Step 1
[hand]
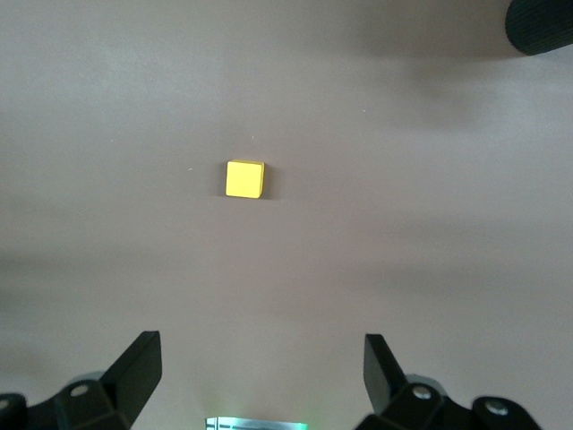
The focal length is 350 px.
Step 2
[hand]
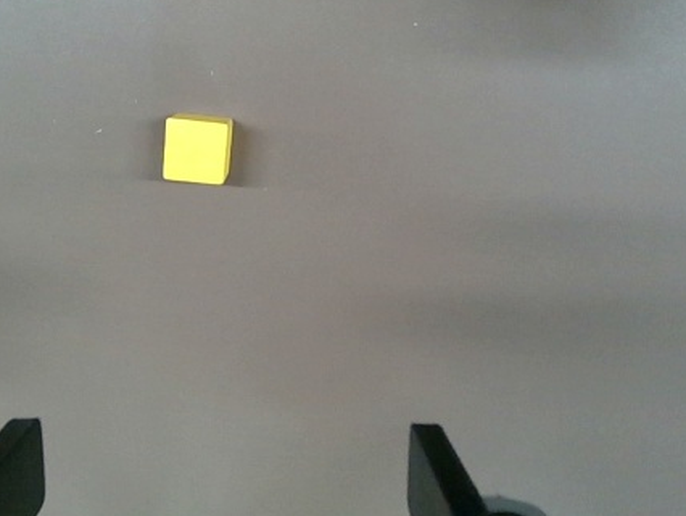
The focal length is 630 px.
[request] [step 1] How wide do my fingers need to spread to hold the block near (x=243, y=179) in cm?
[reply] My estimate is 5.6cm.
